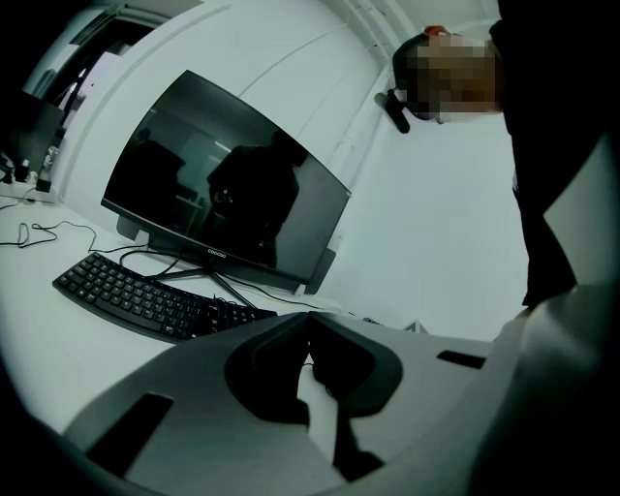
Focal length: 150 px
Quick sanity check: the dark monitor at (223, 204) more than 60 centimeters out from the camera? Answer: no
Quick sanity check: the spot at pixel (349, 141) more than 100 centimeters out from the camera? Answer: no
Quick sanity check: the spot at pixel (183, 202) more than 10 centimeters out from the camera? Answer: yes
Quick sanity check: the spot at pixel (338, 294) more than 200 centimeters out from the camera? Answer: no
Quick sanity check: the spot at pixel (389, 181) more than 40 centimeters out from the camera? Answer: yes
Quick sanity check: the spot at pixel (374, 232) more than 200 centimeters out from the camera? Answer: no
